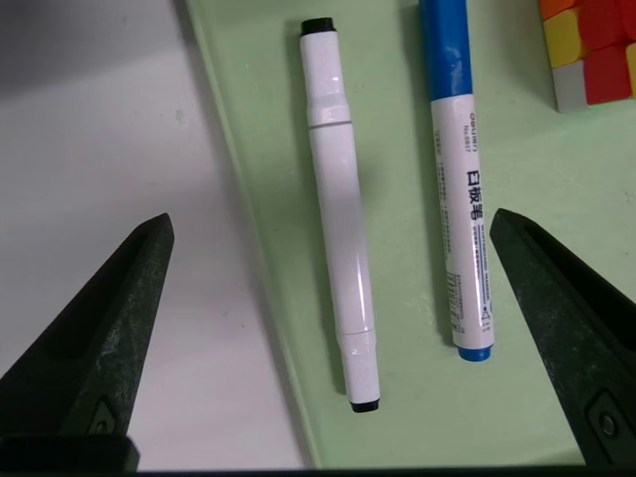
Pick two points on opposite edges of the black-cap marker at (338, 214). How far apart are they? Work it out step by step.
Physical size ~ 1.6 cm
Endpoints: (321, 217), (362, 212)
Apparent size = sqrt((362 - 321)**2 + (217 - 212)**2) = 41 px
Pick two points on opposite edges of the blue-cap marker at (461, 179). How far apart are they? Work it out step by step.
Physical size ~ 1.6 cm
Endpoints: (437, 182), (480, 178)
Apparent size = sqrt((480 - 437)**2 + (182 - 178)**2) = 43 px
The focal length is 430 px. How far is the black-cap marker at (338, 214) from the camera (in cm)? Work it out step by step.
Depth = focal length * physical size / apparent size = 430 * 1.6 / 41 = 16.8 cm
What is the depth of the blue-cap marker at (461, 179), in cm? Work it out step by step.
Depth = focal length * physical size / apparent size = 430 * 1.6 / 43 = 16.0 cm
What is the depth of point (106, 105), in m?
0.16
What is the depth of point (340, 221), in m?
0.16
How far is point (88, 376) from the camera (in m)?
0.07
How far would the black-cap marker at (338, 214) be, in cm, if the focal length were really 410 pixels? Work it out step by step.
Depth = focal length * physical size / apparent size = 410 * 1.6 / 41 = 16.0 cm
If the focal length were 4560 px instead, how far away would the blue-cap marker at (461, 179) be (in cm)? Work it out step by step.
Depth = focal length * physical size / apparent size = 4560 * 1.6 / 43 = 169.7 cm
